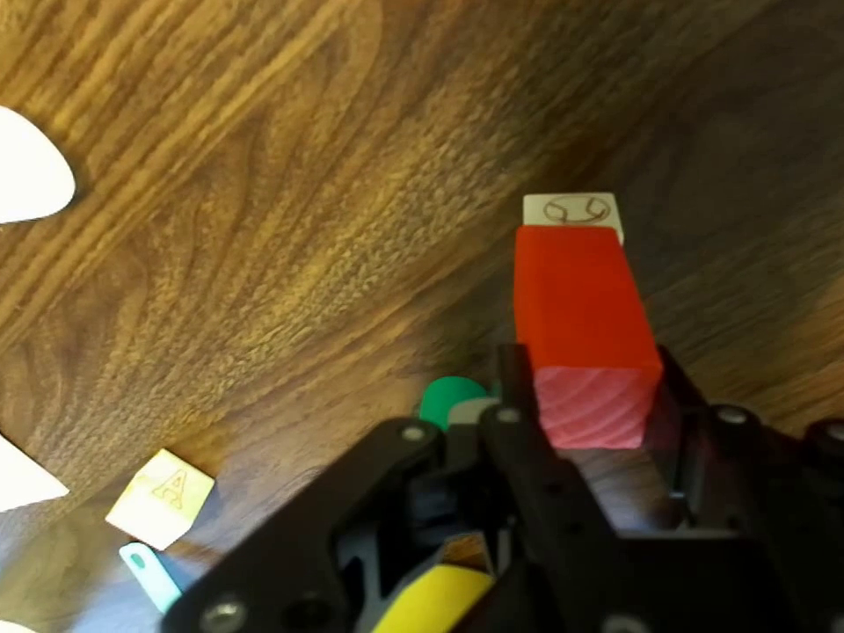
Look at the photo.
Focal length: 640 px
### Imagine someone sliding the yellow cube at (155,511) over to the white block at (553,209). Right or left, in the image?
right

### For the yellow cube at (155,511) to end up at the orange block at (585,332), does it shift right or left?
right

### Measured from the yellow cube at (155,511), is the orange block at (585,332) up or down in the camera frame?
up

